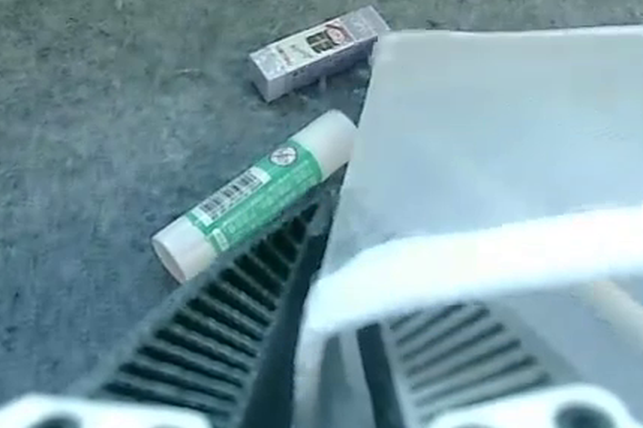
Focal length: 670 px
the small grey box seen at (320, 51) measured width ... 0.020 m
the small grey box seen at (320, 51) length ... 0.064 m
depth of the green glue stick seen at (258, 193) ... 0.230 m
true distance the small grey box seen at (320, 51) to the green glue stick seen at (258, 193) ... 0.070 m
